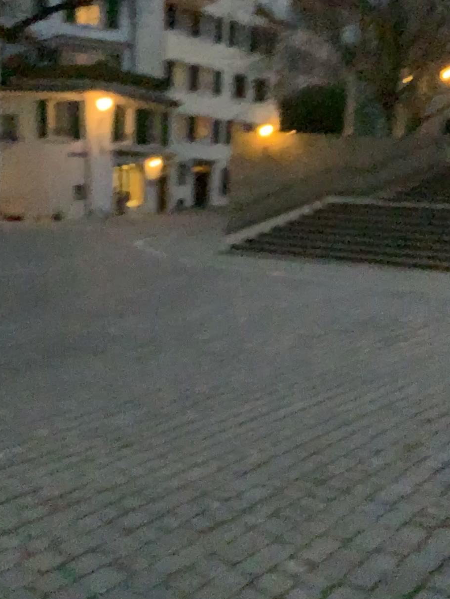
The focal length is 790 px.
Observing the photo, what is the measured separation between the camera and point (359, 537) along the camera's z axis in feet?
10.5

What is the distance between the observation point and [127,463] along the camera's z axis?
404 centimetres

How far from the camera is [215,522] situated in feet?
10.8

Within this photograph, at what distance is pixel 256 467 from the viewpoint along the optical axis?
403 centimetres

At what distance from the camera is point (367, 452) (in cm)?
432

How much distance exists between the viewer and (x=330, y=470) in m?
4.00

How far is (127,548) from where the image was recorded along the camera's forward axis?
9.92 ft

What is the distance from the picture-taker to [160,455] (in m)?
4.17
